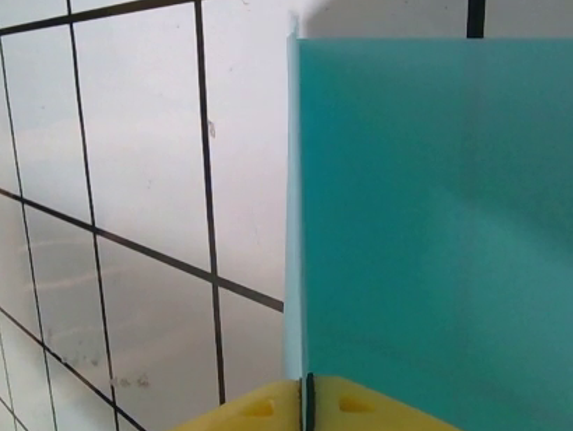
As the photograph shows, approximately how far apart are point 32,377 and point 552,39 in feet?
1.354

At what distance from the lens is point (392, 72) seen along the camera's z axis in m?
0.131

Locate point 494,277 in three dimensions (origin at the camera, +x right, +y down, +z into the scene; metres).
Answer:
(0.047, 0.014, 0.123)

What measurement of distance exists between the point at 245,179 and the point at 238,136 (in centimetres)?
1.4

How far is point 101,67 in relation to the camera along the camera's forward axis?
238mm

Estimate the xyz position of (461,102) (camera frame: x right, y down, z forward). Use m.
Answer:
(0.039, -0.025, 0.120)

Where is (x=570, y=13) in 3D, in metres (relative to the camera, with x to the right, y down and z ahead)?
(0.054, -0.038, 0.102)

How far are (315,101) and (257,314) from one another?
79 mm

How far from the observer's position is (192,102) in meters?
0.195

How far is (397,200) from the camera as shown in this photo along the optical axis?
13.8cm

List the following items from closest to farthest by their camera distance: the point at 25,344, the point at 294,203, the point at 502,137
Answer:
the point at 502,137, the point at 294,203, the point at 25,344

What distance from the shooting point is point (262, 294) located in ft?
0.616

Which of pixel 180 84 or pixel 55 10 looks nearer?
pixel 180 84

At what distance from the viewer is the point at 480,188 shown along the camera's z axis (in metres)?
0.121

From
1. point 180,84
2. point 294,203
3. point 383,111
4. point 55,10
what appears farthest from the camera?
point 55,10

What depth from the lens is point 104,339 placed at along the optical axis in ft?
0.969

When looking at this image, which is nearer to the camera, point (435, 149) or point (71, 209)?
point (435, 149)

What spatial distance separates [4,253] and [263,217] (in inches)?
11.49

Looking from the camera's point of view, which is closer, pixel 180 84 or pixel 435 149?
pixel 435 149

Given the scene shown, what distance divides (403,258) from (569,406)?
0.049 meters

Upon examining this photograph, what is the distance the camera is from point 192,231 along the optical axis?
0.695 feet

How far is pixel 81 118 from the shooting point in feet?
0.862
